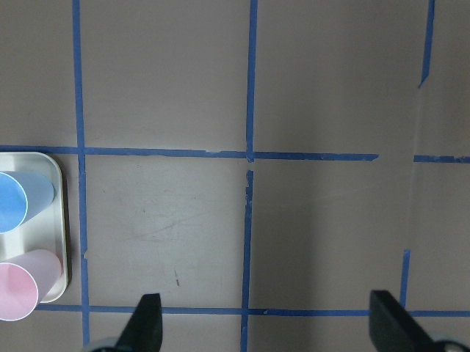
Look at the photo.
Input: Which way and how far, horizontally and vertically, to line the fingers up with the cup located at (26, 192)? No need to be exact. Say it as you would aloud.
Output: two hundred sixty-seven millimetres left / eleven millimetres up
